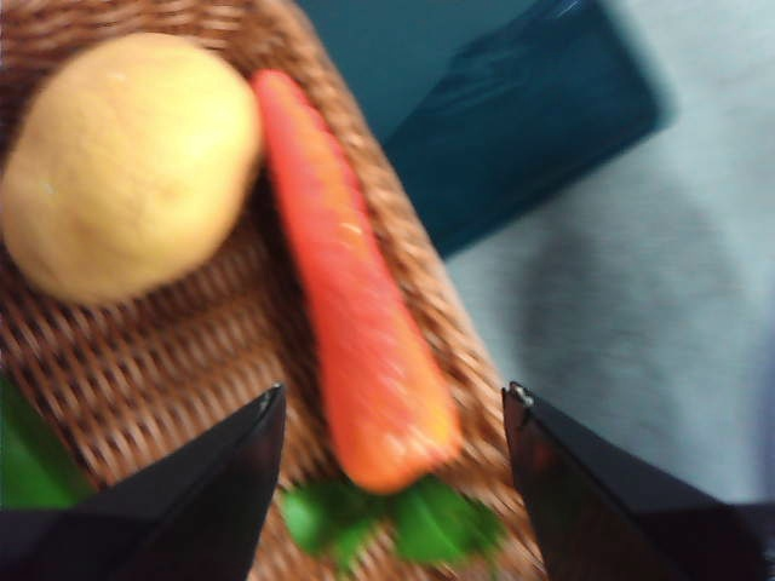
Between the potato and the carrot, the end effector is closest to the carrot.
